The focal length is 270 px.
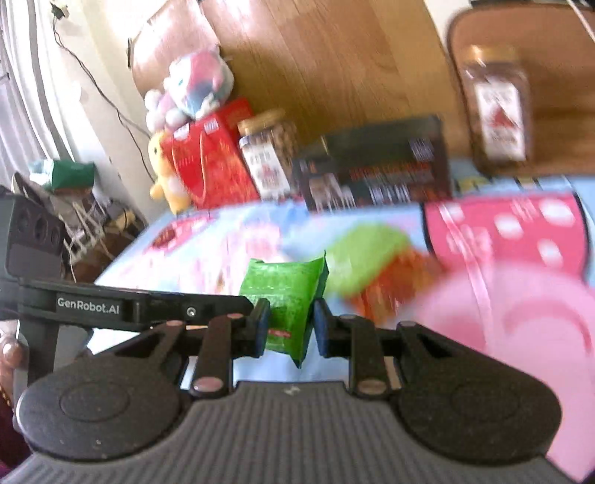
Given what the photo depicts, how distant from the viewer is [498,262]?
0.184 m

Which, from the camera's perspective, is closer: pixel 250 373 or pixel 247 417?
pixel 247 417

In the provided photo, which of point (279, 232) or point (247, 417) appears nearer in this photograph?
point (247, 417)

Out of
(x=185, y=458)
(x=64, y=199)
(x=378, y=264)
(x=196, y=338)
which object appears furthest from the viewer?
(x=64, y=199)

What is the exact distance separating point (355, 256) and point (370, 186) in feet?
0.374

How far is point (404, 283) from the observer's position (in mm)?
207

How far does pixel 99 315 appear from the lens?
15.3 centimetres

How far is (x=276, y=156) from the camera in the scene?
0.437 meters

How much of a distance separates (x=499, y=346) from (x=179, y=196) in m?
0.698

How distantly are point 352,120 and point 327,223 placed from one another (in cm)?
24.5

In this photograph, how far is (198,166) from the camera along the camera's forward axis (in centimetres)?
54.3

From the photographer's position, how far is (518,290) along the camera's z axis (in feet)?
0.502

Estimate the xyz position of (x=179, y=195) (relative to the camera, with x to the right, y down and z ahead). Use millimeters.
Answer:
(-281, -109, 662)

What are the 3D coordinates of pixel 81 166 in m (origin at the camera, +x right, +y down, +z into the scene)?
(-0.722, -0.250, 0.743)

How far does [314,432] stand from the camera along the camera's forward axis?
4.3 cm

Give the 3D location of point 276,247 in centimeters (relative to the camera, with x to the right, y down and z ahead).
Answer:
(-1.7, 1.2, 35.5)

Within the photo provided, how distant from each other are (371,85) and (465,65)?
18.8 centimetres

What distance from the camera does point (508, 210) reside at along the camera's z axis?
223 mm

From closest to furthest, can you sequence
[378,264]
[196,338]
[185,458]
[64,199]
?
[185,458], [196,338], [378,264], [64,199]

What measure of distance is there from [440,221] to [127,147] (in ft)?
2.964

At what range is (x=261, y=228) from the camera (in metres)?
0.420

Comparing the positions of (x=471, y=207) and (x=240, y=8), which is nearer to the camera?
(x=471, y=207)

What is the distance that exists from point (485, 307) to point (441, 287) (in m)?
0.042
